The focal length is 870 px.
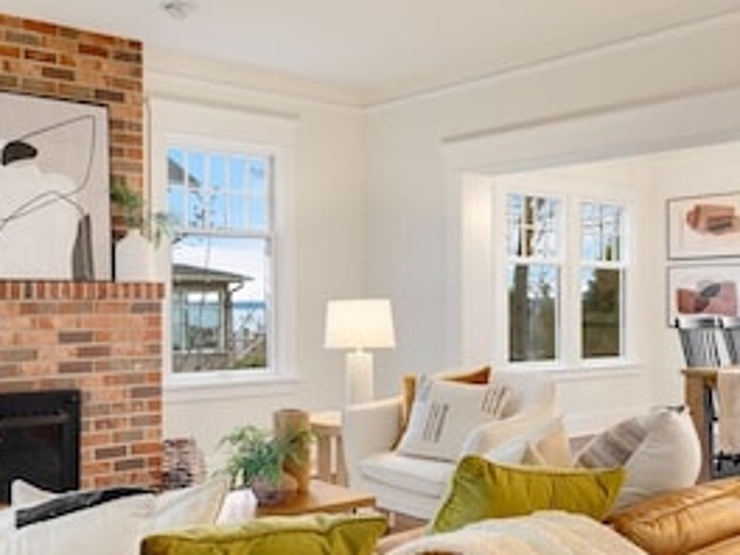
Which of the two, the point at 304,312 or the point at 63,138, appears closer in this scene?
the point at 63,138

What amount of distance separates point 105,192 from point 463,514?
301 cm

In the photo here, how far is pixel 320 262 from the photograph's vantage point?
18.7 ft

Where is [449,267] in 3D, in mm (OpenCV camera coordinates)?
(448, -57, 5588)

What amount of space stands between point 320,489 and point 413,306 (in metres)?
2.43

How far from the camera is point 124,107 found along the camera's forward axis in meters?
4.52

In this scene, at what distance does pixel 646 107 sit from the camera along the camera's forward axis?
469 cm

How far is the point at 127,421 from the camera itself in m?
4.37

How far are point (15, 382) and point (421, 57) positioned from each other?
2.93 meters

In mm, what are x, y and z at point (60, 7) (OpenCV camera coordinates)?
(-1478, -1296, 3962)

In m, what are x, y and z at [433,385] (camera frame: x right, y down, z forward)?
(0.27, 0.52, 4.32)

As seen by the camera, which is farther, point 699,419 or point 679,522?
point 699,419

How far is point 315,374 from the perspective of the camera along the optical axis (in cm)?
555

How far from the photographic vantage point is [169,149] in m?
4.99

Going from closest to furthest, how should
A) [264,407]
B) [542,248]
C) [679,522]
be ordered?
1. [679,522]
2. [264,407]
3. [542,248]

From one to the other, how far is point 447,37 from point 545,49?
57cm

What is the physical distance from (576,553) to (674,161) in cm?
700

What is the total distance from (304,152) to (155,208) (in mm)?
1199

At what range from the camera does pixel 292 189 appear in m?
5.52

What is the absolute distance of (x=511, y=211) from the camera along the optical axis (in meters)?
6.93

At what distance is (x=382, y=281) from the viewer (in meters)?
5.90

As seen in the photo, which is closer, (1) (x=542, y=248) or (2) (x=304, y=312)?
(2) (x=304, y=312)

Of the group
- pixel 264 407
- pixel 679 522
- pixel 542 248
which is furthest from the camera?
pixel 542 248
